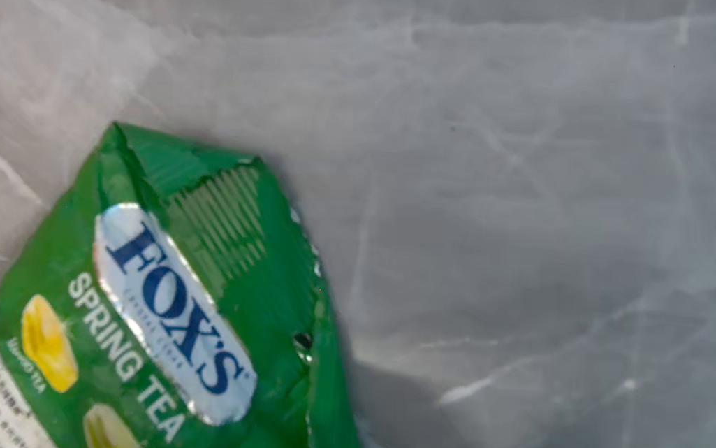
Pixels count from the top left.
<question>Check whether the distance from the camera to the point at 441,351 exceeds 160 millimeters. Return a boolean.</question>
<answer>false</answer>
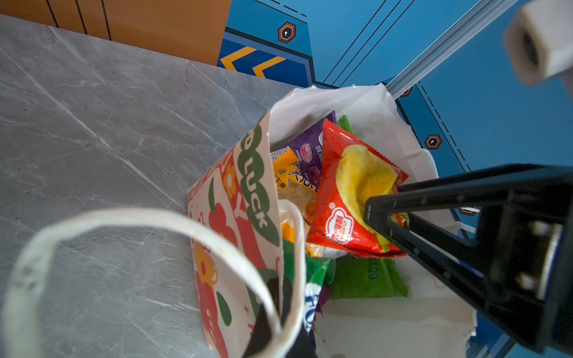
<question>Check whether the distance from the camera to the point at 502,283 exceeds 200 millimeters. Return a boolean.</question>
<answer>false</answer>
